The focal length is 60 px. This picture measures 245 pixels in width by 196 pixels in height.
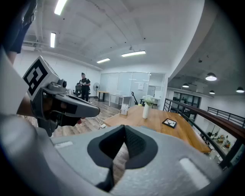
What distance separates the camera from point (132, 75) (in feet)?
12.296

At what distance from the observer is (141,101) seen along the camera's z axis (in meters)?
3.156

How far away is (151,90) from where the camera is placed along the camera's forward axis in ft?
13.541

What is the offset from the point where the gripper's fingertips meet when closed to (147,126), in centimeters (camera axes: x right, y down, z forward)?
(24.8, 24.7, 41.2)

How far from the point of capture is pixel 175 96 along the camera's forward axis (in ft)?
15.321

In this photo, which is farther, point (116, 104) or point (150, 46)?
point (116, 104)

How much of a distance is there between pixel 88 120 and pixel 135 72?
145.05 inches

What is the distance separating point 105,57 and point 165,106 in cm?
552.5

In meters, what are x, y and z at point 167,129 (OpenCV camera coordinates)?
(0.440, 0.330, 0.450)

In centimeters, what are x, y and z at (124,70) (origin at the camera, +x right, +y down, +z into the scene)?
(7.9, -192.0, 403.8)

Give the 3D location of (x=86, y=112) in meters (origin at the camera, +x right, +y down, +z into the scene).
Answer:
(-0.081, 0.035, 0.111)

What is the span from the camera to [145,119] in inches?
26.24

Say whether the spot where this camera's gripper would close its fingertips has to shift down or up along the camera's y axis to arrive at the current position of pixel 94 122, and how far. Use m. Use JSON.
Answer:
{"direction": "down", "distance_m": 0.749}

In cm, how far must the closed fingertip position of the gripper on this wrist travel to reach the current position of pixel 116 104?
401.7

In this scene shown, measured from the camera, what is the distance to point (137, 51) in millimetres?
2252

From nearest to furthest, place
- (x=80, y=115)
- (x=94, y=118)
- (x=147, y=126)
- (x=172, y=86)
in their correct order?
1. (x=80, y=115)
2. (x=147, y=126)
3. (x=94, y=118)
4. (x=172, y=86)

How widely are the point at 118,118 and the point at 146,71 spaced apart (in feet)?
11.713

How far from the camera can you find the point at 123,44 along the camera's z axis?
8.436 feet

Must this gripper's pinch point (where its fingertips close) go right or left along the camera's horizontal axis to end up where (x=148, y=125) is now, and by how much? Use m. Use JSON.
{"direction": "right", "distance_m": 0.261}

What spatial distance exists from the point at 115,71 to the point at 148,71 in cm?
255.2

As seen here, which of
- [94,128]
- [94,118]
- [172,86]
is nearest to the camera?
[94,128]

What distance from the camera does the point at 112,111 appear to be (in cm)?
282.8

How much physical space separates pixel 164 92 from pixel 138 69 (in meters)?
2.201

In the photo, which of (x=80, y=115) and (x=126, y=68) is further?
(x=126, y=68)

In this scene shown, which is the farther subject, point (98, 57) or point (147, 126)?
point (98, 57)

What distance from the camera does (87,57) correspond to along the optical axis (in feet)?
12.282

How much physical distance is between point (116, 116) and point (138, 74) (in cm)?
354.0
